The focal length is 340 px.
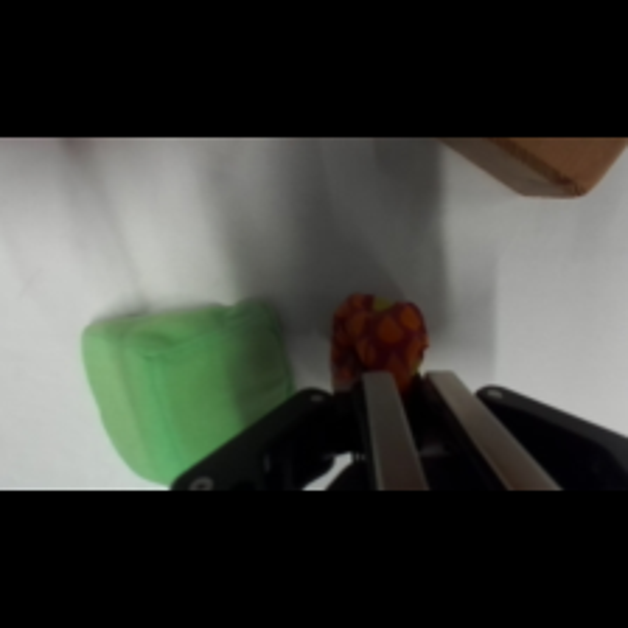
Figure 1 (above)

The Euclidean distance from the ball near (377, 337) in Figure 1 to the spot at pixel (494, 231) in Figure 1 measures 83 millimeters.
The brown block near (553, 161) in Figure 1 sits 116 millimeters from the camera.
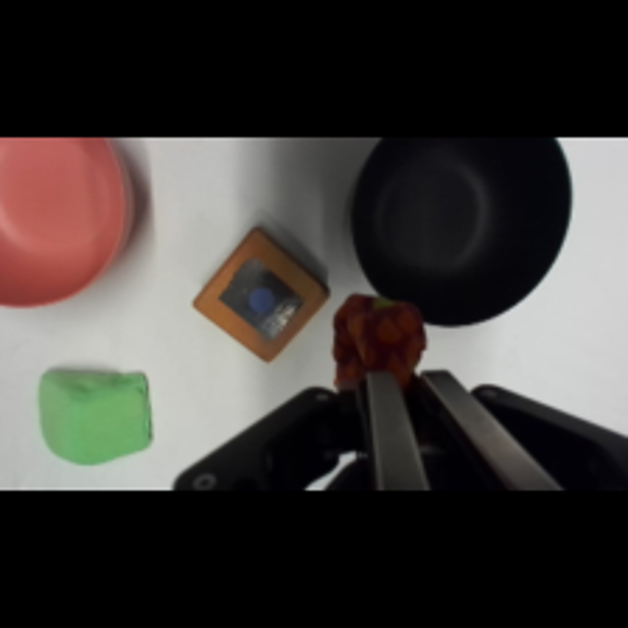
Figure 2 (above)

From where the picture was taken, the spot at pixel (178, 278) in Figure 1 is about 167 millimeters away.
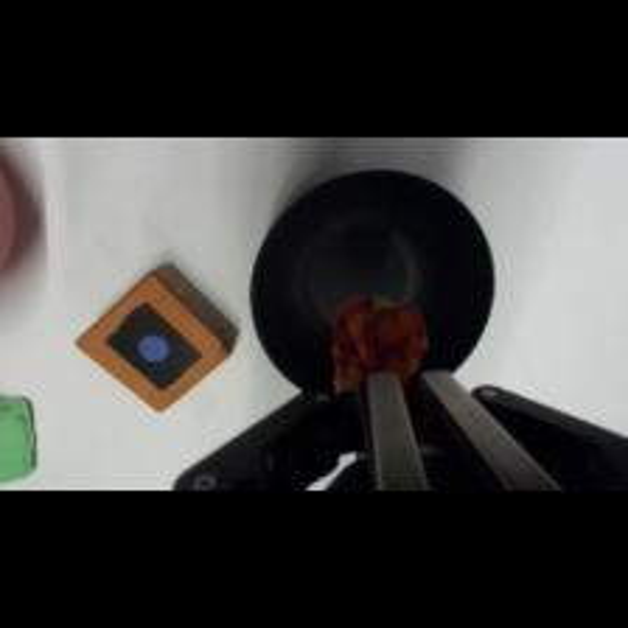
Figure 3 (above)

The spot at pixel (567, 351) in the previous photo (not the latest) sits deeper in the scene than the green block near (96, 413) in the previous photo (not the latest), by 53 millimeters.
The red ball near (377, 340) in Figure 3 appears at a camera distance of 129 millimeters.
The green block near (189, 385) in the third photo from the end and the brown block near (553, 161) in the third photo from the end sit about 160 millimeters from each other.
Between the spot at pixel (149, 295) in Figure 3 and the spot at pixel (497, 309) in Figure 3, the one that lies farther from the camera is the spot at pixel (497, 309) in Figure 3.
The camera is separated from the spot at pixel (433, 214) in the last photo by 247 millimeters.
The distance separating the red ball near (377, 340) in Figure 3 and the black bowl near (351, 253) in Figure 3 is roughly 172 millimeters.
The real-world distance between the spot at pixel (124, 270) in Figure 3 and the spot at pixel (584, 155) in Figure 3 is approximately 392 millimeters.
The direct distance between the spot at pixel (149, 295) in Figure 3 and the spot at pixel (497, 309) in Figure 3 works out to 300 millimeters.
